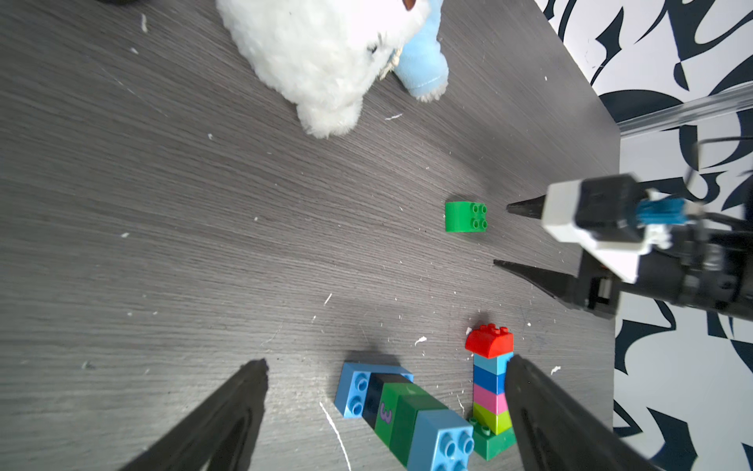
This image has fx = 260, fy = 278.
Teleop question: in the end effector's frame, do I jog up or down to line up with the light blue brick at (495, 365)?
down
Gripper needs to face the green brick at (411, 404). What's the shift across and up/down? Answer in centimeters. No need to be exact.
right 2 cm / down 9 cm
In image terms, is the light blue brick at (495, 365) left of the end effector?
nope
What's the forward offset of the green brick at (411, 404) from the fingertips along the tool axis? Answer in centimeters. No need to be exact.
4 cm
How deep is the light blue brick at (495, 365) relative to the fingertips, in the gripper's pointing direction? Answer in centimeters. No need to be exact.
13 cm
